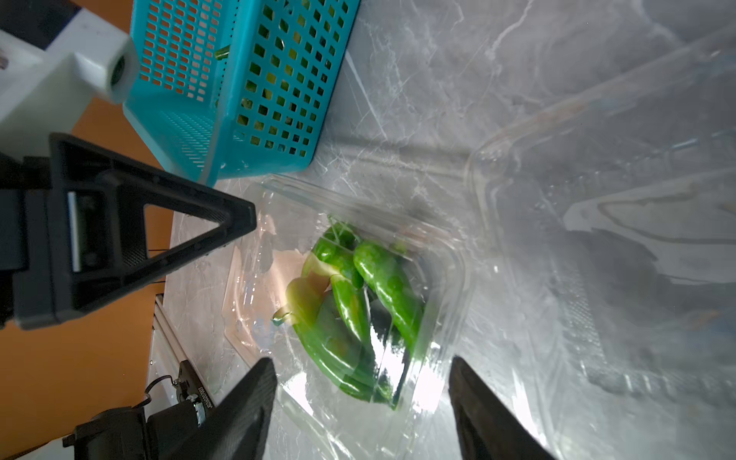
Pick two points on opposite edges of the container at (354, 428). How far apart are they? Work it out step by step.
Physical span ≈ 22.0 cm
Edge pixels: (304, 431), (369, 204)
Span in the image = √((369 - 304)² + (431 - 204)²) = 236 px
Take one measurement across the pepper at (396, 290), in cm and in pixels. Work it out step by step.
Physical span ≈ 2.3 cm
Edge pixels: (381, 301), (409, 283)
Span in the image = √((409 - 381)² + (301 - 283)²) = 33 px
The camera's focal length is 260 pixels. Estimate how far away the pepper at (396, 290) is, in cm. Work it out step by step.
Depth = focal length · physical span / span in the image = 260 · 2.3 / 33 = 18.1 cm
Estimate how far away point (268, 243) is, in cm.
30.9
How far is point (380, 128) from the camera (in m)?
0.212
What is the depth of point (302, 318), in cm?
20.6
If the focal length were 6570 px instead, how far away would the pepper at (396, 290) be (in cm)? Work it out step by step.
Depth = focal length · physical span / span in the image = 6570 · 2.3 / 33 = 457.9 cm
